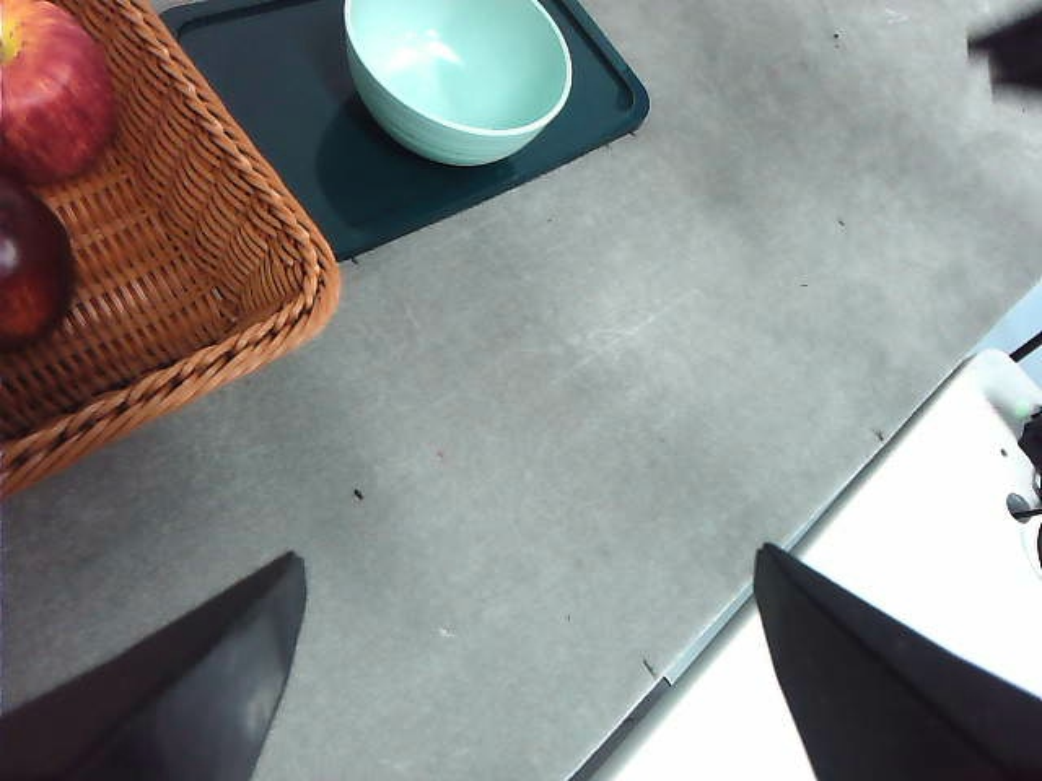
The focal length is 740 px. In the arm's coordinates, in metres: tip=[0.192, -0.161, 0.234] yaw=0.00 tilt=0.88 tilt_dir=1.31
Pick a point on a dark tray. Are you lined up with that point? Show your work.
Dark tray: pixel (272, 56)
Where the gripper would land, going straight down: (378, 697)
Error right in the image ~ -0.091 m
Error up in the image ~ 0.322 m
Image right, in the arm's axes = (cos(yaw), sin(yaw)) = (cos(0.00), sin(0.00)) = (1.000, 0.000)
Image up, in the arm's axes = (-sin(yaw), cos(yaw)) = (0.000, 1.000)
Move = error right * image right + error up * image up = -0.091 * (1.000, 0.000) + 0.322 * (0.000, 1.000) = (-0.091, 0.322) m
New position = tip + move = (0.192, -0.161) + (-0.091, 0.322) = (0.101, 0.161) m
Length of the move = sqrt((-0.091)**2 + 0.322**2) = 0.335 m
Lined up (within 0.02 m)? 0.335 >= 0.02, so no
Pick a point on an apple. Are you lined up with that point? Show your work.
Apple: pixel (38, 275)
Where the gripper would land, going straight down: (378, 697)
Error right in the image ~ -0.142 m
Error up in the image ~ 0.130 m
Image right, in the arm's axes = (cos(yaw), sin(yaw)) = (cos(0.00), sin(0.00)) = (1.000, 0.000)
Image up, in the arm's axes = (-sin(yaw), cos(yaw)) = (0.000, 1.000)
Move = error right * image right + error up * image up = -0.142 * (1.000, 0.000) + 0.130 * (0.000, 1.000) = (-0.142, 0.130) m
New position = tip + move = (0.192, -0.161) + (-0.142, 0.130) = (0.050, -0.031) m
Length of the move = sqrt((-0.142)**2 + 0.130**2) = 0.193 m
Lined up (within 0.02 m)? 0.193 >= 0.02, so no
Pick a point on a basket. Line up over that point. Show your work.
Basket: pixel (207, 275)
Where the gripper would land, going straight down: (378, 697)
Error right in the image ~ -0.097 m
Error up in the image ~ 0.174 m
Image right, in the arm's axes = (cos(yaw), sin(yaw)) = (cos(0.00), sin(0.00)) = (1.000, 0.000)
Image up, in the arm's axes = (-sin(yaw), cos(yaw)) = (0.000, 1.000)
Move = error right * image right + error up * image up = -0.097 * (1.000, 0.000) + 0.174 * (0.000, 1.000) = (-0.097, 0.174) m
New position = tip + move = (0.192, -0.161) + (-0.097, 0.174) = (0.095, 0.013) m
Length of the move = sqrt((-0.097)**2 + 0.174**2) = 0.199 m
Lined up before moving (within 0.02 m)? 0.199 >= 0.02, so no
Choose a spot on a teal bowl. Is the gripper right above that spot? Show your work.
Teal bowl: pixel (464, 80)
Where the gripper would land, going straight down: (378, 697)
Error right in the image ~ 0.015 m
Error up in the image ~ 0.341 m
Image right, in the arm's axes = (cos(yaw), sin(yaw)) = (cos(0.00), sin(0.00)) = (1.000, 0.000)
Image up, in the arm's axes = (-sin(yaw), cos(yaw)) = (0.000, 1.000)
Move = error right * image right + error up * image up = 0.015 * (1.000, 0.000) + 0.341 * (0.000, 1.000) = (0.015, 0.341) m
New position = tip + move = (0.192, -0.161) + (0.015, 0.341) = (0.207, 0.180) m
Length of the move = sqrt(0.015**2 + 0.341**2) = 0.341 m
Lined up (within 0.02 m)? 0.341 >= 0.02, so no
